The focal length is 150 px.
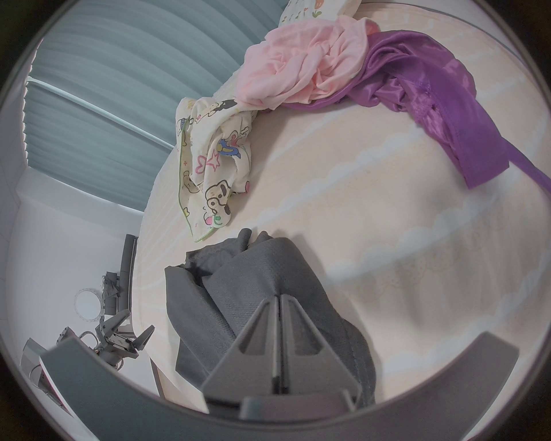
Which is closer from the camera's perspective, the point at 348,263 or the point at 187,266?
the point at 348,263

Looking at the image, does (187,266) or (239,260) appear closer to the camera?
(239,260)

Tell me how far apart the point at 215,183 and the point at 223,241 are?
0.237 feet

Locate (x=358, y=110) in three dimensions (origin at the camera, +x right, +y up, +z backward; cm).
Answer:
(9.1, 12.0, -12.6)

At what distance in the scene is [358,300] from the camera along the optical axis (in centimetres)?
8.9

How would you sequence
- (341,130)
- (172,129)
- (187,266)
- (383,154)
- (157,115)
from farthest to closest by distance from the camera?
(172,129) > (157,115) > (187,266) > (341,130) > (383,154)

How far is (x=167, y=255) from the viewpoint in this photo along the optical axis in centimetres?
35.0

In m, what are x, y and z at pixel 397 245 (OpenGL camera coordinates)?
(0.084, -0.017, -0.083)

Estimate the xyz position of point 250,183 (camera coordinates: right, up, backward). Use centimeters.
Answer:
(-3.3, 5.1, -19.7)

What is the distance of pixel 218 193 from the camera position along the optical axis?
16.0cm

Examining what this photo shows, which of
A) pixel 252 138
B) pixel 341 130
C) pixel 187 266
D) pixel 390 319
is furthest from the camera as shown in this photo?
pixel 252 138

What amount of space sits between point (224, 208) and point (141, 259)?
0.916m

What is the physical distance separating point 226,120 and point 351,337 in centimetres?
22.7

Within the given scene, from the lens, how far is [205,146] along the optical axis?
0.458ft

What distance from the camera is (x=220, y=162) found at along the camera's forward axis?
6.05 inches

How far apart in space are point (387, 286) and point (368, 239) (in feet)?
0.117

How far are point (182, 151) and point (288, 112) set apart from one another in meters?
0.175

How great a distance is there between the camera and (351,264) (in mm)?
99

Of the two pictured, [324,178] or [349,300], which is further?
[324,178]

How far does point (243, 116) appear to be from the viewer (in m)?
0.161

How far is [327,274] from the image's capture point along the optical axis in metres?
0.108

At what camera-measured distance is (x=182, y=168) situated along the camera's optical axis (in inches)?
8.23

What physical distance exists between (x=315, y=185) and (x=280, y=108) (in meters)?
0.178
